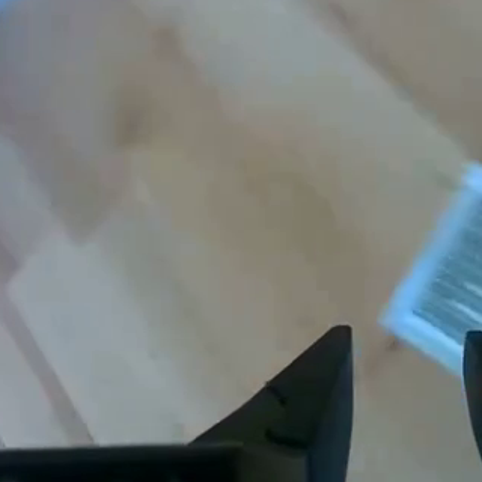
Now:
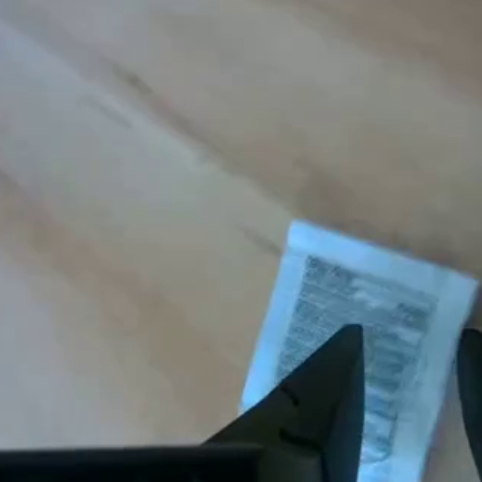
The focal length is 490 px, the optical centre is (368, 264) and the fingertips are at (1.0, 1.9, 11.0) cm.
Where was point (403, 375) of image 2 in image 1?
out of view
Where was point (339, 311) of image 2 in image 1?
out of view
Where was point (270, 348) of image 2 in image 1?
[428, 266]
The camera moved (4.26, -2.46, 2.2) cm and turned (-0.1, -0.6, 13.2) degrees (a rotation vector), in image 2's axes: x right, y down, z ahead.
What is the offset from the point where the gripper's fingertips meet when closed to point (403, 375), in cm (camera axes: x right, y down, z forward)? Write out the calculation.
Same point in image 1: out of view, so can't triangulate
Estimated depth ≈ 10.7 cm
Right of the camera = (x − centre x) × depth ÷ focal length = (403 − 368) × 10.7 ÷ 490 = 0.8 cm
Down from the camera = (y − centre y) × depth ÷ focal length = (375 − 264) × 10.7 ÷ 490 = 2.4 cm
Offset = (right, down, depth) − fingertips = (0.8, 2.4, 10.7) − (1.0, 1.9, 11.0) = (-0.2, 0.5, -0.3) cm
If I closed now, would that point be between the fingertips? yes
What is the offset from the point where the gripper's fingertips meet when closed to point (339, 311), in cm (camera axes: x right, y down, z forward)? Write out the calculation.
Same point in image 1: out of view, so can't triangulate
Estimated depth ≈ 11.2 cm
Right of the camera = (x − centre x) × depth ÷ focal length = (339 − 368) × 11.2 ÷ 490 = -0.7 cm
Down from the camera = (y − centre y) × depth ÷ focal length = (311 − 264) × 11.2 ÷ 490 = 1.1 cm
Offset = (right, down, depth) − fingertips = (-0.7, 1.1, 11.2) − (1.0, 1.9, 11.0) = (-1.7, -0.8, 0.2) cm
If I closed now, would that point be between the fingertips? maybe
